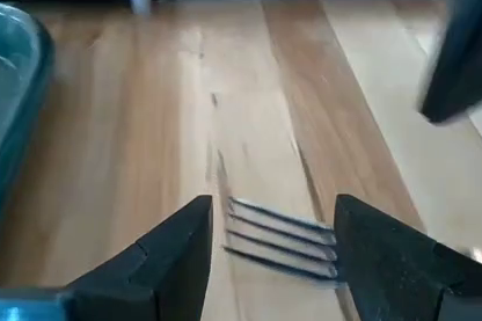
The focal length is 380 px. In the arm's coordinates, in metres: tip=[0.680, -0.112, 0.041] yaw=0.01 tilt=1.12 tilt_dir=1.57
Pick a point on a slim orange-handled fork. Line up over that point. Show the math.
Slim orange-handled fork: pixel (276, 240)
Spot straight below the gripper: (269, 276)
Error right in the image: about 0.003 m
Error up in the image: about 0.015 m
Image right, in the arm's axes = (cos(yaw), sin(yaw)) = (cos(0.01), sin(0.01)) = (1.000, 0.010)
Image up, in the arm's axes = (-sin(yaw), cos(yaw)) = (-0.010, 1.000)
Move = error right * image right + error up * image up = 0.003 * (1.000, 0.010) + 0.015 * (-0.010, 1.000) = (0.003, 0.015) m
Goal = tip + move = (0.680, -0.112) + (0.003, 0.015) = (0.683, -0.097) m
Length of the move = sqrt(0.003^2 + 0.015^2) = 0.015 m
Already lined up (within 0.02 m)? 0.015 < 0.02, so yes
